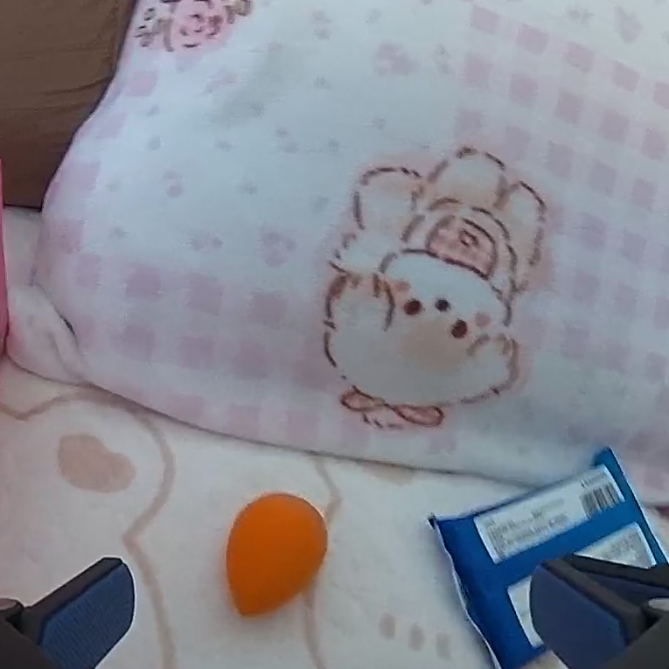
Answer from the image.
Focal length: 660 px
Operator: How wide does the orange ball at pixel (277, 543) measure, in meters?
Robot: approx. 0.039m
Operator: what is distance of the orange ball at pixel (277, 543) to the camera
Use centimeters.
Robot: approx. 25.1cm
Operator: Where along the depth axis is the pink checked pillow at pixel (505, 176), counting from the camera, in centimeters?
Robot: approx. 28.3cm
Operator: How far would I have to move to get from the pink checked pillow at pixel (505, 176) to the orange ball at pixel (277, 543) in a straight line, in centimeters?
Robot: approx. 19.4cm
